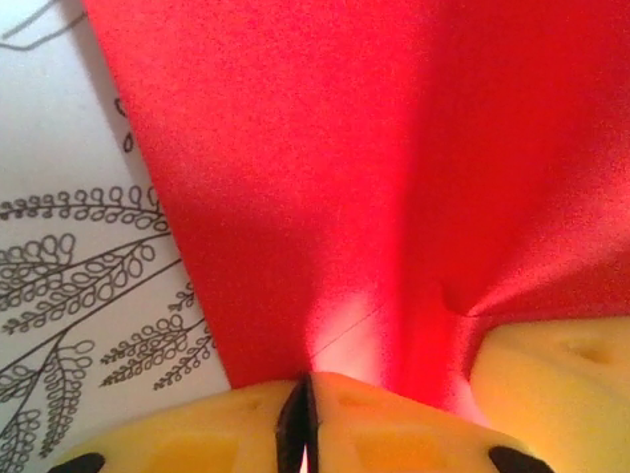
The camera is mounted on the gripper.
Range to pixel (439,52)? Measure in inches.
Approximately 3.0 inches
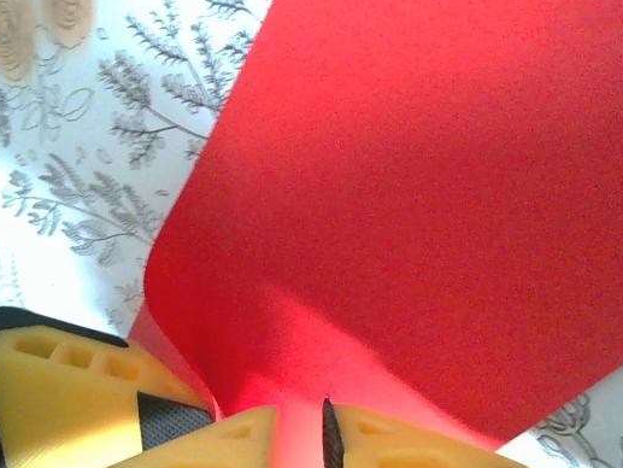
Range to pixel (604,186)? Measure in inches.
Approximately 3.0 inches
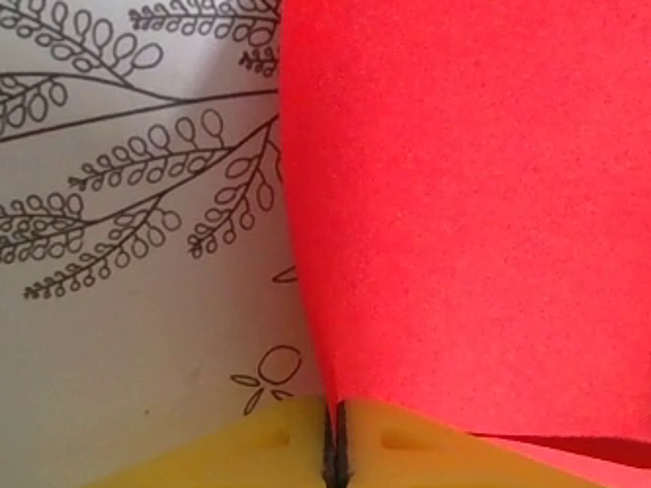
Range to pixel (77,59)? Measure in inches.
Approximately 3.0 inches
